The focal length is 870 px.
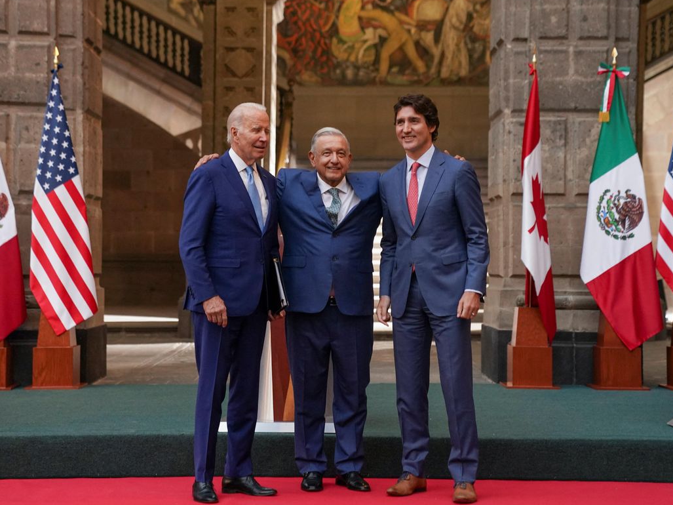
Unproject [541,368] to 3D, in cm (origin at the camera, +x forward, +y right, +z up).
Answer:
(648, 152, -86)

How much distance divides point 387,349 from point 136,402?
4209mm

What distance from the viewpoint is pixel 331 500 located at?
400cm

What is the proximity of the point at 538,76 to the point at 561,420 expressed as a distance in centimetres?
288

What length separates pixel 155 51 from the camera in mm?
14222

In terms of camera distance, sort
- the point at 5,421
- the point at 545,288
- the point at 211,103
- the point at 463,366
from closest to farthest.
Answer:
the point at 463,366 → the point at 5,421 → the point at 545,288 → the point at 211,103

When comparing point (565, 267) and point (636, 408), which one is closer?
point (636, 408)

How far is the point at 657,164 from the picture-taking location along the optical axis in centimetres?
1364

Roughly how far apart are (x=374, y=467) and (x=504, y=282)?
9.04ft

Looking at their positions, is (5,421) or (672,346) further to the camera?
(672,346)

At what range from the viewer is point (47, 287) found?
626 centimetres

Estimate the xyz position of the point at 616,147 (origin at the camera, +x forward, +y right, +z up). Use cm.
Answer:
(647, 206, 77)

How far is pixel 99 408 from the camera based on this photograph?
5.46 m

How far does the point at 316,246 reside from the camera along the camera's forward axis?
414 centimetres

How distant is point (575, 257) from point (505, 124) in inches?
45.9

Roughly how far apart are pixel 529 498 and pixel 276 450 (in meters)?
1.31

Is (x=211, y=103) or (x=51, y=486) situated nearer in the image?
(x=51, y=486)

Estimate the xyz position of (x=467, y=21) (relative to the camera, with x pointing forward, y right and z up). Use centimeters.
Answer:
(1862, 279, 490)

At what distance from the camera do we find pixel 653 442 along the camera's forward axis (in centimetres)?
454

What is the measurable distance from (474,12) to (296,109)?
4.31m

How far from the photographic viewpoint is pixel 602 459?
4.52 meters

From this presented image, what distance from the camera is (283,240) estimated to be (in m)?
4.30

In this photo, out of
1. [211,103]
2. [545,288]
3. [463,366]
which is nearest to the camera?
[463,366]
